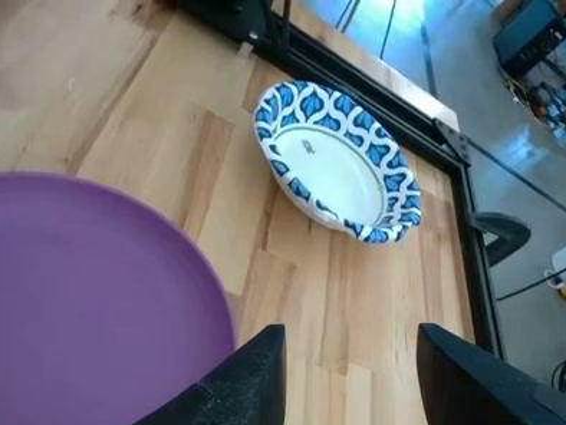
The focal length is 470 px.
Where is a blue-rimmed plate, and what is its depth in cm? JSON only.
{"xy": [339, 165], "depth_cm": 48.4}
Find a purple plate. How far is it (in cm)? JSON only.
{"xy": [36, 287], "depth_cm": 25.7}
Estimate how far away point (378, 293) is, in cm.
42.4
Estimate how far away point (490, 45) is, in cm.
430.4
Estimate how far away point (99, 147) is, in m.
0.337
